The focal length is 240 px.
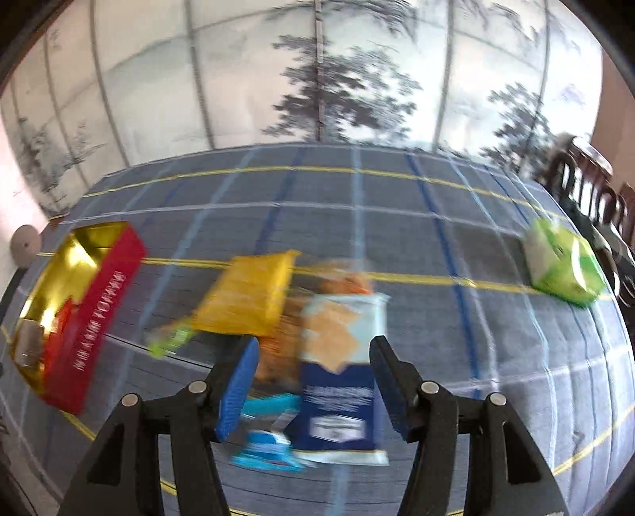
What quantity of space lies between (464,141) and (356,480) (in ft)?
3.840

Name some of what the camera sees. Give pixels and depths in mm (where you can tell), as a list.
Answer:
- green pack [564,262]
- table [437,206]: 301 mm
- blue cracker pack [341,377]: 141 mm
- yellow packet [250,294]: 181 mm
- teal wrapper [270,449]: 118 mm

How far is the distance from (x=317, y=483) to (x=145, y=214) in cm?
41.7

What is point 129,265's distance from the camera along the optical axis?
8.99 inches

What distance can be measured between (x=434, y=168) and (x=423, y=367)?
0.374 metres

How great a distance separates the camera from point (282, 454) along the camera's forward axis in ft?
0.387

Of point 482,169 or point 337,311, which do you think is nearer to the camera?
point 337,311

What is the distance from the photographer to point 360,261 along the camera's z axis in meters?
0.239

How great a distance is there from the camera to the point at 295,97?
0.717m

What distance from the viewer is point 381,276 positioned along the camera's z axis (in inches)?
8.94

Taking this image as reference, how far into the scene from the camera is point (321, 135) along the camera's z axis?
2.725ft

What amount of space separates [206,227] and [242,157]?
0.217 meters

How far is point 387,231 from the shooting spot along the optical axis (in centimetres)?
26.8

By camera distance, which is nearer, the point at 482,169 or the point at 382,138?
the point at 482,169

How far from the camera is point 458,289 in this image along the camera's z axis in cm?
21.2

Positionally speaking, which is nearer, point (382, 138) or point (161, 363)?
point (161, 363)

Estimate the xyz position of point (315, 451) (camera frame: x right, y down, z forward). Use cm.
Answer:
(0.2, 10.7, 12.0)

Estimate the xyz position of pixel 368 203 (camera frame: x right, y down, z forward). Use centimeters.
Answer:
(7.2, -9.3, 30.4)
